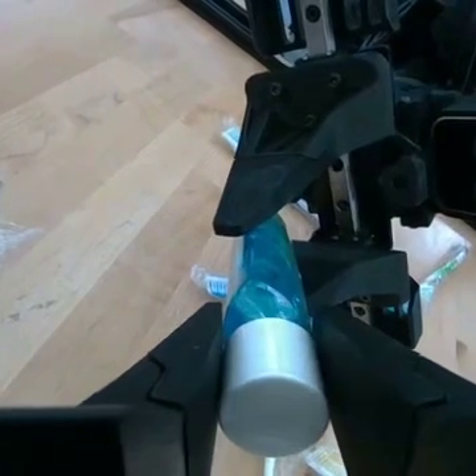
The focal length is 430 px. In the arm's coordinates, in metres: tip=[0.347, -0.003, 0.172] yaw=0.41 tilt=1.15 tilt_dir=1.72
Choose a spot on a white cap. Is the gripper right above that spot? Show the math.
White cap: pixel (274, 411)
Going straight down, the gripper lands at: (266, 316)
Error right in the image ≈ -0.007 m
Error up in the image ≈ -0.029 m
Image right, in the arm's axes = (cos(yaw), sin(yaw)) = (cos(0.41), sin(0.41)) = (0.917, 0.399)
Image up, in the arm's axes = (-sin(yaw), cos(yaw)) = (-0.399, 0.917)
Move = error right × image right + error up × image up = -0.007 × (0.917, 0.399) + (-0.029) × (-0.399, 0.917) = (0.005, -0.029) m
New position = tip + move = (0.347, -0.003) + (0.005, -0.029) = (0.352, -0.032) m
Distance to move = √(0.005² + (-0.029)²) = 0.029 m
Lined up (within 0.02 m)? 0.029 ≥ 0.02, so no
